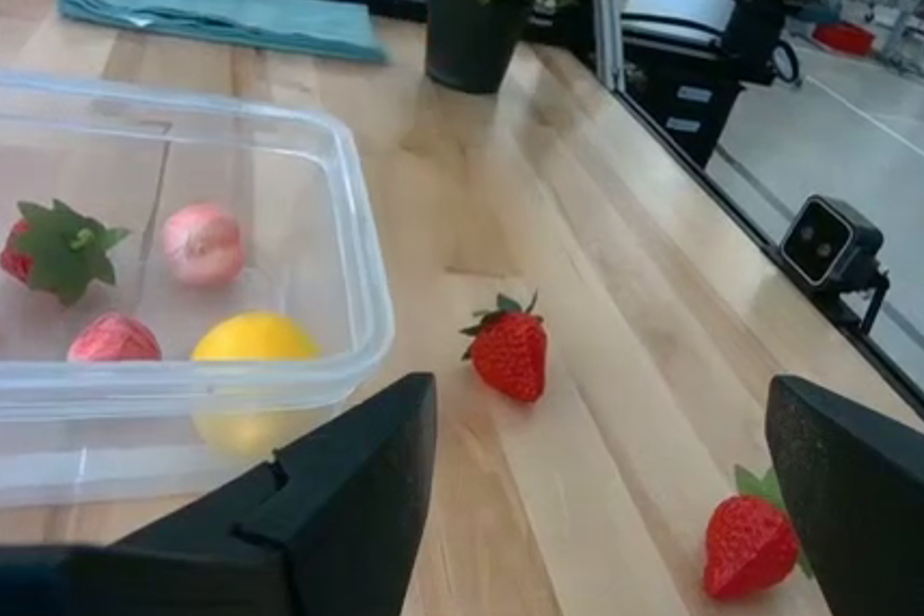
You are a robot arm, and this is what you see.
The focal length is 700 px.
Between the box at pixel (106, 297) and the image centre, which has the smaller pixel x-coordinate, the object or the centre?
The object
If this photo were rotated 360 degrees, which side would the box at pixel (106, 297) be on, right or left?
Left
